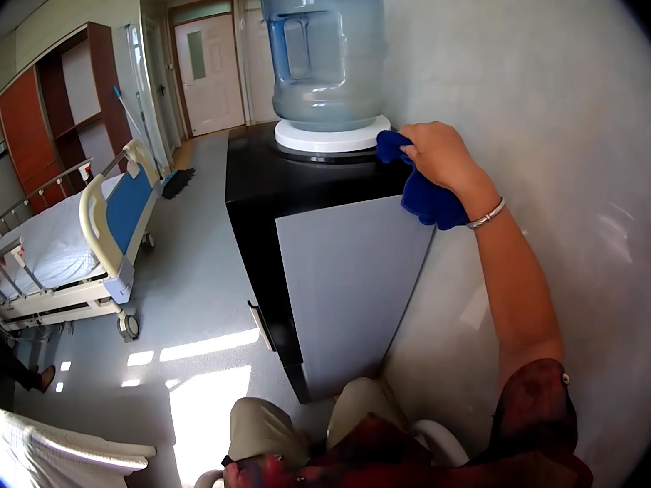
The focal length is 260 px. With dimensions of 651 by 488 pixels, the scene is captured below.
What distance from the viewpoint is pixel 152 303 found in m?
1.280

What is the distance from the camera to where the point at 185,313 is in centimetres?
126.9

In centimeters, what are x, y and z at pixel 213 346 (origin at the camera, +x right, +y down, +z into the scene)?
(-54.6, 51.0, 110.8)

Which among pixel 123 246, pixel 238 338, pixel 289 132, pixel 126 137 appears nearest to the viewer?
pixel 289 132

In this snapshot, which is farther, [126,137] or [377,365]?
[126,137]

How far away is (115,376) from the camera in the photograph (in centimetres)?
85.2

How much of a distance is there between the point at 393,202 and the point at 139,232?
1.272 metres

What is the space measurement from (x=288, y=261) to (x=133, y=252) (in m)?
1.071

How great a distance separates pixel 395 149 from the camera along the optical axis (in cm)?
31.1

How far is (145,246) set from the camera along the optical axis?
5.471 ft

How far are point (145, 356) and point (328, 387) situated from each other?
96.8 cm

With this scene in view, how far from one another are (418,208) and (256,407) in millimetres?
556

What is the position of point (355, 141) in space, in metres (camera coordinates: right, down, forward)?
(0.044, -0.147, 0.345)

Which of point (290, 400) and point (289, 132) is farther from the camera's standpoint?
point (290, 400)

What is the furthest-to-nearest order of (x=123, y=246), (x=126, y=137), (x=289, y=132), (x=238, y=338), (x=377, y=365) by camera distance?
(x=126, y=137) > (x=238, y=338) > (x=123, y=246) > (x=377, y=365) > (x=289, y=132)

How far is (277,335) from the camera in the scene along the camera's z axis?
457 millimetres

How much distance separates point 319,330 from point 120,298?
96.7 cm

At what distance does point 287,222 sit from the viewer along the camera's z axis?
299mm

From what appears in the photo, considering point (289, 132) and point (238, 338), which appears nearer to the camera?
point (289, 132)

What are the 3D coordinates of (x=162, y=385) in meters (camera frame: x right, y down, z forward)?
(-0.768, 0.679, 0.896)

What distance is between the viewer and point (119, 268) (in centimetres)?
82.8

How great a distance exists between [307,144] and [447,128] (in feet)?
0.674

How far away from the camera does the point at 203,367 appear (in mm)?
1022
